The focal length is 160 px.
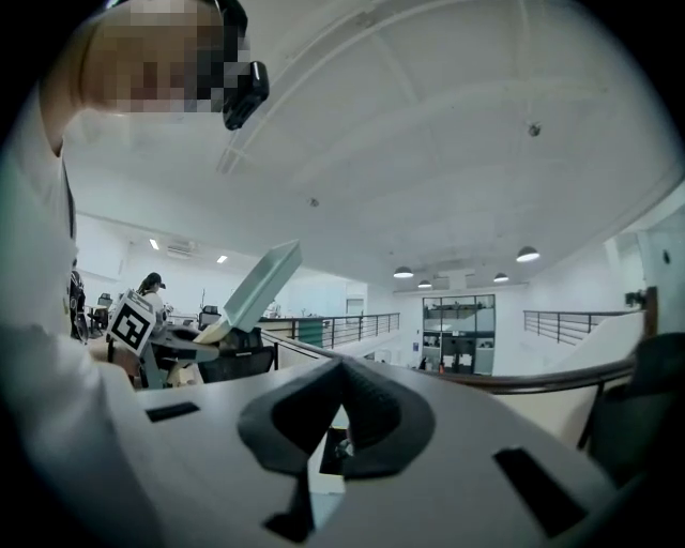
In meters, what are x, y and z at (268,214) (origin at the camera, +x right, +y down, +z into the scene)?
(-1.466, -1.192, 2.830)

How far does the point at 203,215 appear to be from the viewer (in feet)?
6.497

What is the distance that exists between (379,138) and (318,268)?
2889 mm

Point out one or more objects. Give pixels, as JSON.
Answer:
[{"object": "tilted pan", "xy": [262, 283]}]

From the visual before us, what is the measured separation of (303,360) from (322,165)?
113.84 inches

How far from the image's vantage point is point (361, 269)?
5089mm

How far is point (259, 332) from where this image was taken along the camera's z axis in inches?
38.96

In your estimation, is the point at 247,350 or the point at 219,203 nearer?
the point at 247,350

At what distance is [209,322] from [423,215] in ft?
17.396

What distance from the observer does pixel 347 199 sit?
3325 mm

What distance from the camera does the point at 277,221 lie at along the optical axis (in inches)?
117.42

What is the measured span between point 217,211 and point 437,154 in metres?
3.676

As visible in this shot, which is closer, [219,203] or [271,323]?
[219,203]

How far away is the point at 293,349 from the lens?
3.450ft

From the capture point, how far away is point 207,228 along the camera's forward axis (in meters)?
2.041

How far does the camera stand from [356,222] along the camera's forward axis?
4156mm

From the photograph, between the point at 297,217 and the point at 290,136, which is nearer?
the point at 290,136

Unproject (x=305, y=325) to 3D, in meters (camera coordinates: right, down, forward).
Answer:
(-0.910, 1.169, 3.655)
